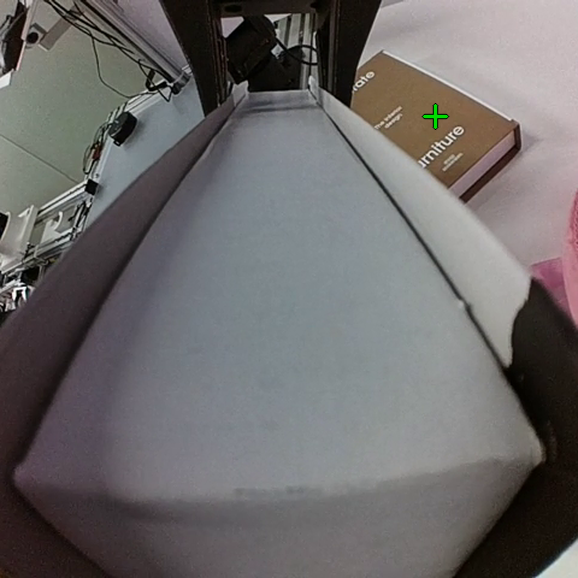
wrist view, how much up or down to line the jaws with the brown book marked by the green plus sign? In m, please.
Up: 0.074 m

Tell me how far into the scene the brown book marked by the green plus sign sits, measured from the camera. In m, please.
Approximately 0.389 m

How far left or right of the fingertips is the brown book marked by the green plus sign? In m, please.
Right: 0.121 m

